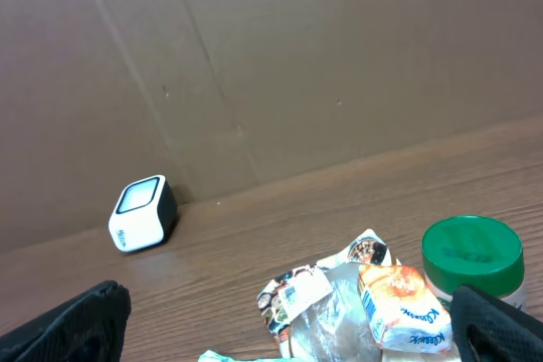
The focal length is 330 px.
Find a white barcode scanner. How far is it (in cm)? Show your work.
Location: (142, 213)
Endpoints: (109, 225), (176, 203)
Apparent span = sqrt((176 - 109)**2 + (225 - 203)**2) = 71 px
Actual span ~ 11.9 cm
Depth = focal length * actual span / apparent span = 330 * 11.9 / 71 = 55.3 cm
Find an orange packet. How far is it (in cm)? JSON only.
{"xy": [404, 308], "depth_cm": 23.2}
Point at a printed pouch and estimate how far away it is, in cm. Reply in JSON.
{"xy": [309, 287], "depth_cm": 31.1}
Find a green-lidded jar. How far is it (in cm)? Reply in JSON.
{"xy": [472, 255], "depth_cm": 22.2}
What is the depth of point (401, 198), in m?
0.459
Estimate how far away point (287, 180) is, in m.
0.641
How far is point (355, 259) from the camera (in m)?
0.339
